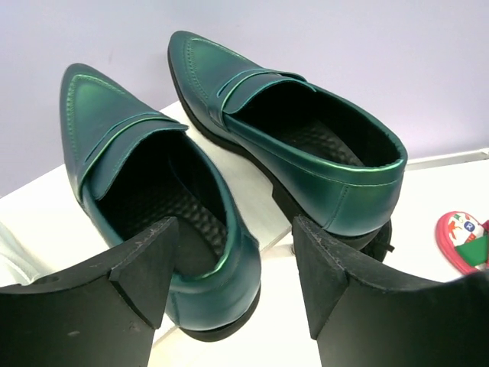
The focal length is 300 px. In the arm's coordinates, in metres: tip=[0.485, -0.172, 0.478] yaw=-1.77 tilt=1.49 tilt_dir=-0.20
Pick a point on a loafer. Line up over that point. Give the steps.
Loafer: pixel (230, 106)
Going straight down, the gripper lands at: (235, 233)
Gap right in the picture ≈ -0.006 m
Gap up in the picture ≈ 0.116 m
Picture right, in the arm's axes = (cos(yaw), sin(yaw)) = (cos(-1.77), sin(-1.77)) = (-0.198, -0.980)
Picture up, in the arm's axes = (-sin(yaw), cos(yaw)) = (0.980, -0.198)
Move = gap right × picture right + gap up × picture up = -0.006 × (-0.198, -0.980) + 0.116 × (0.980, -0.198) = (0.115, -0.017) m
Target = tip + move = (0.485, -0.172) + (0.115, -0.017) = (0.600, -0.189) m
Length of the move = √(0.115² + (-0.017)²) = 0.116 m
Lined up to begin with (within 0.02 m)? 0.116 ≥ 0.02, so no
